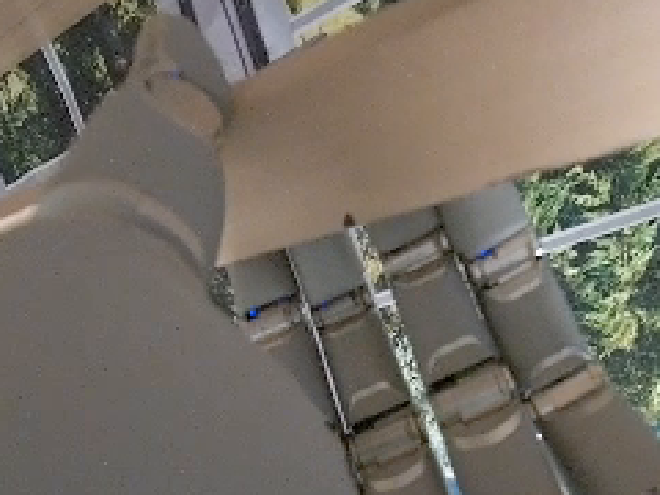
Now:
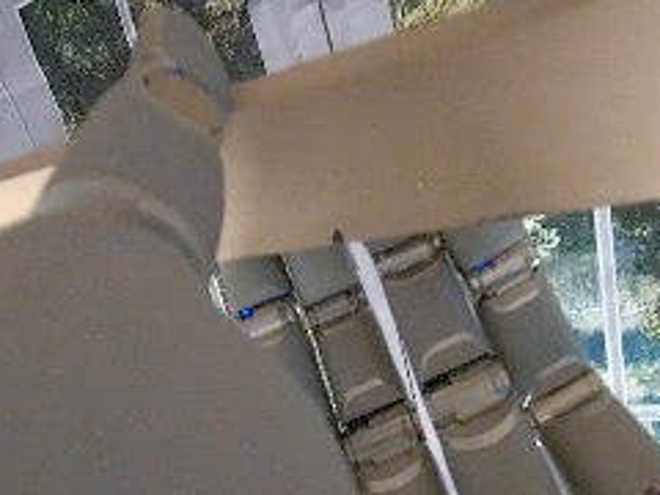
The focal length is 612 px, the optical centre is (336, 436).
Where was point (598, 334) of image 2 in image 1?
hidden
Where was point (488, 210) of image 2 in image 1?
moved
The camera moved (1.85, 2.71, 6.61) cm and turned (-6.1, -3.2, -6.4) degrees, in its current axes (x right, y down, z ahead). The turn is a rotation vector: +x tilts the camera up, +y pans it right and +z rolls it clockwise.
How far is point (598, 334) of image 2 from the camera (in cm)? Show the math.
Same point in image 1: hidden, so can't triangulate
Depth by eye ≈ 44.9 cm
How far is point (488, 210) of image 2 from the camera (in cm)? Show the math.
Same point in image 1: it moved, so can't triangulate
Depth by eye ≈ 11.2 cm
